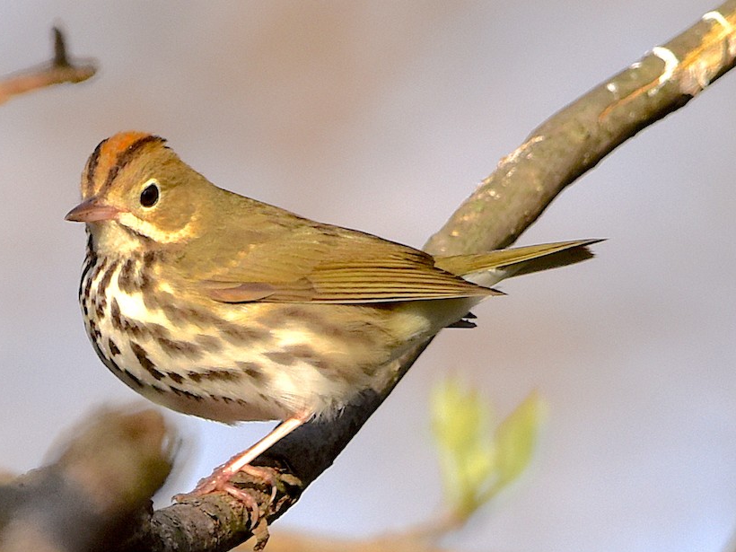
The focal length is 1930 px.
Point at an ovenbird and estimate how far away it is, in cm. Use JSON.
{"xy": [256, 296], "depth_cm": 47.3}
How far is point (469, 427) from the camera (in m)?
0.424
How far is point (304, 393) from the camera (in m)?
0.447
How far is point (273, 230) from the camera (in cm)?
50.2
